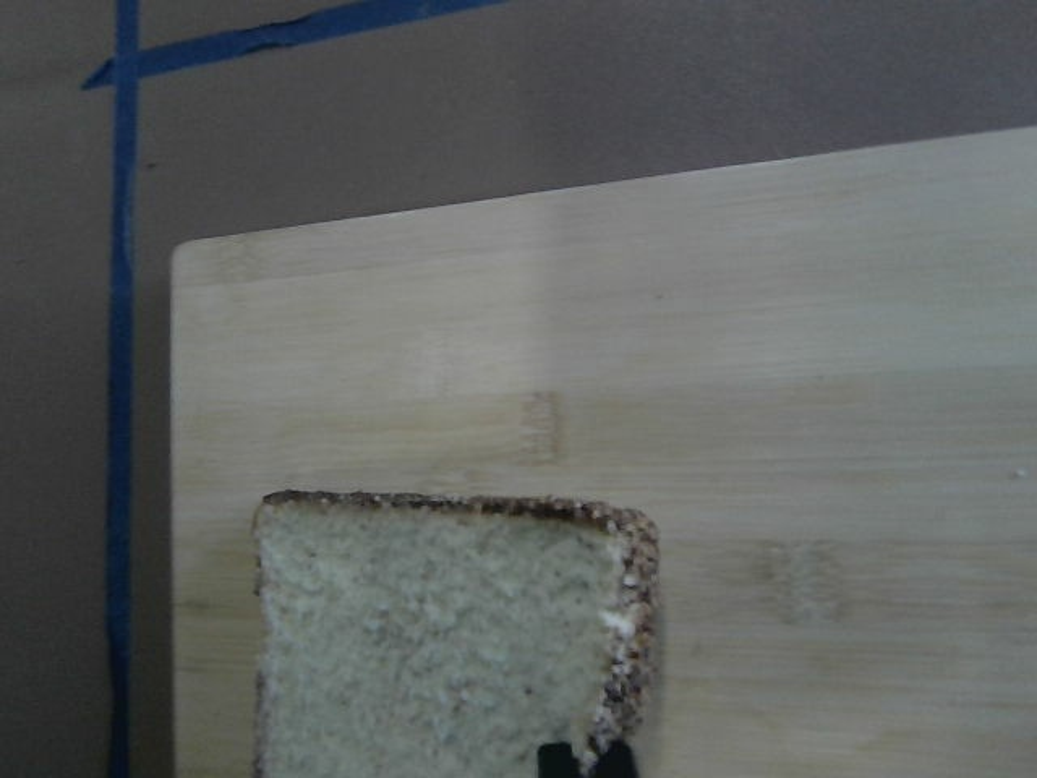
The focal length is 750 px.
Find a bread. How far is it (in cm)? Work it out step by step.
Position in the image: (451, 632)
Opposite edges: (268, 634), (653, 634)
Apparent size = 653 - 268 = 385 px
Actual size ≈ 8.7 cm
Depth = focal length · actual size / apparent size = 750 · 8.7 / 385 = 16.9 cm
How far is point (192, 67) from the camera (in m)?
0.258
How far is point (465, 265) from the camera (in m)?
0.210
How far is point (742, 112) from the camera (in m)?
0.202
